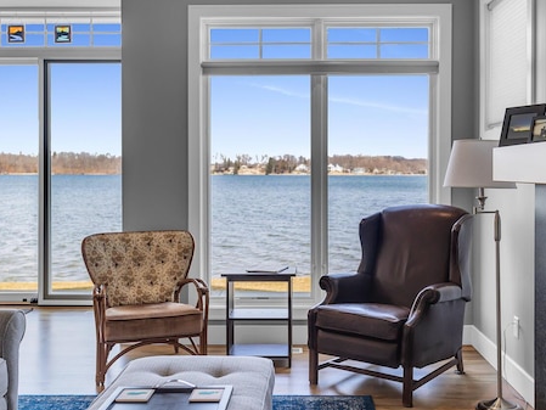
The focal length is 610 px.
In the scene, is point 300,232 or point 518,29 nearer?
point 518,29

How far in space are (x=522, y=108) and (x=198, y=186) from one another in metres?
2.44

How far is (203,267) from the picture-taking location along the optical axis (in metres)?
4.69

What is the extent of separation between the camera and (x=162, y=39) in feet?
14.9

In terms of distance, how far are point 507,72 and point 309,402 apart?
235cm

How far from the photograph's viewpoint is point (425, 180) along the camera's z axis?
15.2 feet

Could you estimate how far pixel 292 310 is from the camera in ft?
14.8

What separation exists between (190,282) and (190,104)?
1340mm

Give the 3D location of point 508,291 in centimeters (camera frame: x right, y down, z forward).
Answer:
(145, 53, 367)

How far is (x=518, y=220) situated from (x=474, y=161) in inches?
19.8

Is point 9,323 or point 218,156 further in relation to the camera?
point 218,156

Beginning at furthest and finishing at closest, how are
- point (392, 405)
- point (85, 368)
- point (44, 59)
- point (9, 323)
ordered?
point (44, 59) > point (85, 368) > point (392, 405) > point (9, 323)

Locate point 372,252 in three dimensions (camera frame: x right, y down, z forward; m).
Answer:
(0.68, 0.32, 4.13)

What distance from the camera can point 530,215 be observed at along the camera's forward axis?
130 inches

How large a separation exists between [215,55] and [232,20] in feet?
0.97

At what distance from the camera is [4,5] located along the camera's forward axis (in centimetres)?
557

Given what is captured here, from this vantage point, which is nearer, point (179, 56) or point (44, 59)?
point (179, 56)

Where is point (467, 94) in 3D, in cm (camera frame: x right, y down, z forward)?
(145, -82, 444)

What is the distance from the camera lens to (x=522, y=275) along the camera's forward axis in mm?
3435

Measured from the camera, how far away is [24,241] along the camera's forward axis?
5.98 meters

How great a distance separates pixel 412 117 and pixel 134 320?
2515 mm

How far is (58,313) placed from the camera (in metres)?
5.60

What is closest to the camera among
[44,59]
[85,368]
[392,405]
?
[392,405]
